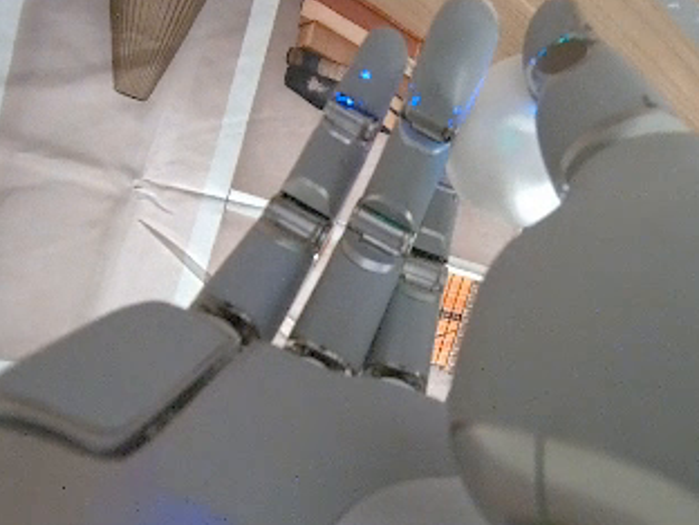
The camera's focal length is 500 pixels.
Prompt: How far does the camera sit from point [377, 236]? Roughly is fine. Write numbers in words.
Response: one hundred twenty-one millimetres

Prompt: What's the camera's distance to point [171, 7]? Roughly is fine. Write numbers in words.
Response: three hundred eighty-two millimetres

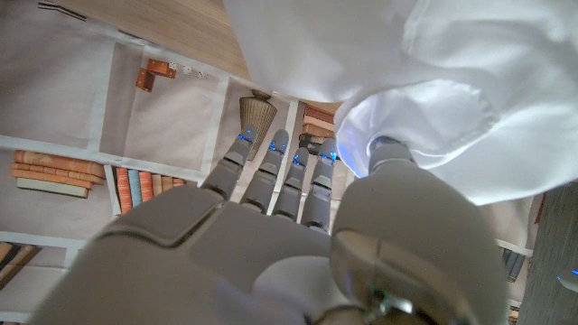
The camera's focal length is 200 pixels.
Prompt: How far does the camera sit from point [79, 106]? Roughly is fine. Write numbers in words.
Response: three hundred fifty-four millimetres

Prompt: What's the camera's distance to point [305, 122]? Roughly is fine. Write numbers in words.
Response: four hundred forty-seven millimetres

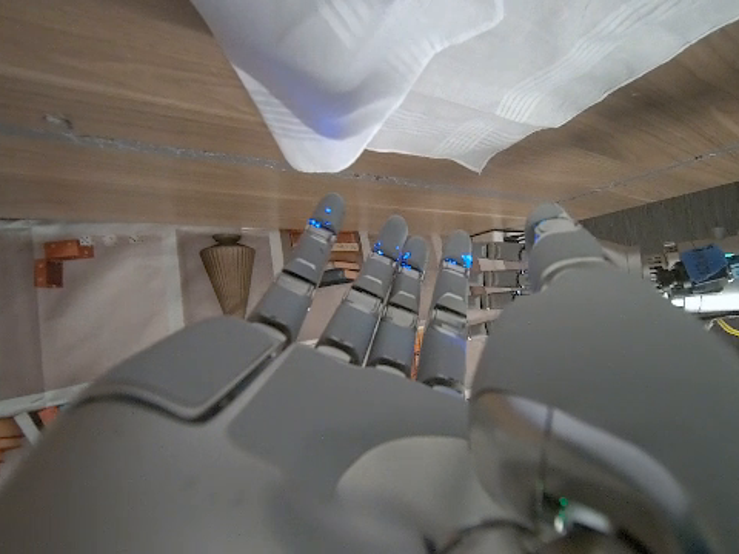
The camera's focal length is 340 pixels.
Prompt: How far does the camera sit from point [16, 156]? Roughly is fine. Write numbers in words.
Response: three hundred thirteen millimetres

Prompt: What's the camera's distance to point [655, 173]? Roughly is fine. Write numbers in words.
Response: four hundred forty-two millimetres

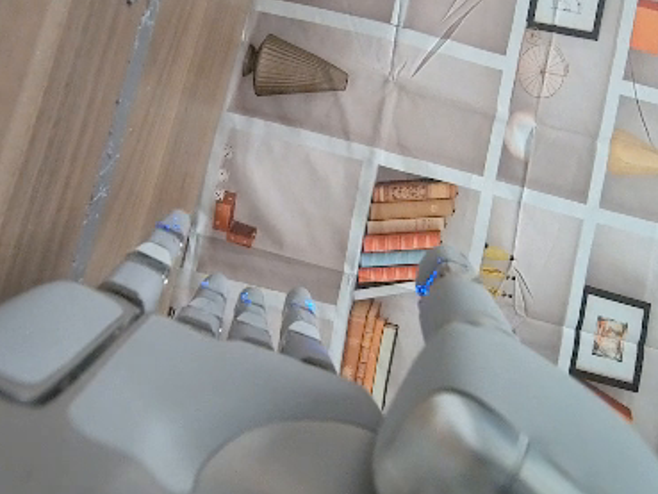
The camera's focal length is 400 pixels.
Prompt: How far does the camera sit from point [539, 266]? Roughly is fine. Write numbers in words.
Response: five hundred sixty millimetres

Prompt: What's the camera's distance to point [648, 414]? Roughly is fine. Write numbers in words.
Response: five hundred eighty-three millimetres

